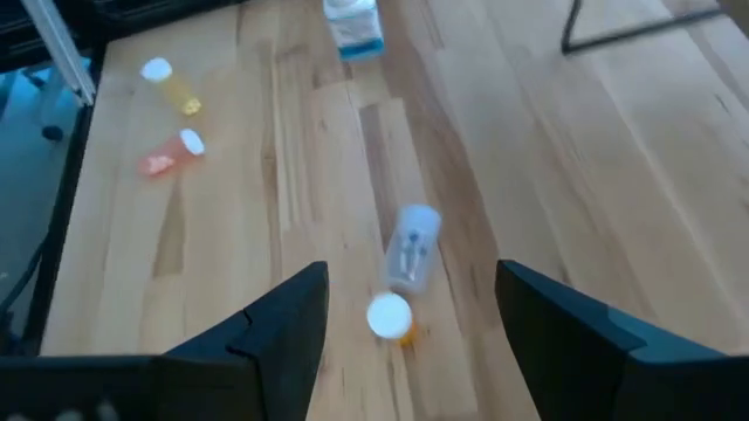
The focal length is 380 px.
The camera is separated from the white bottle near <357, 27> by 37 centimetres.
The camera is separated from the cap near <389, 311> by 23 centimetres.
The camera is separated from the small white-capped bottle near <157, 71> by 37 centimetres.
